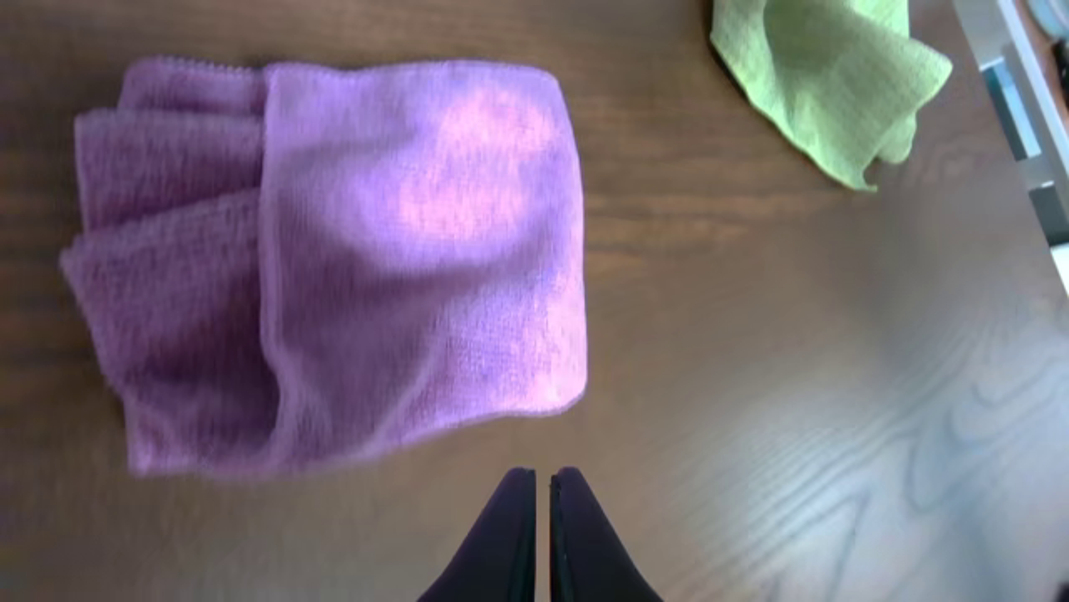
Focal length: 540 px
Planning a pinch grasp on the purple cloth @ 324,258: how wide is it? Roughly is fine. Say it as you would aloud. Fourteen centimetres.
As seen in the photo, which lies farther from the camera: the green towel or the purple cloth @ 324,258? The green towel.
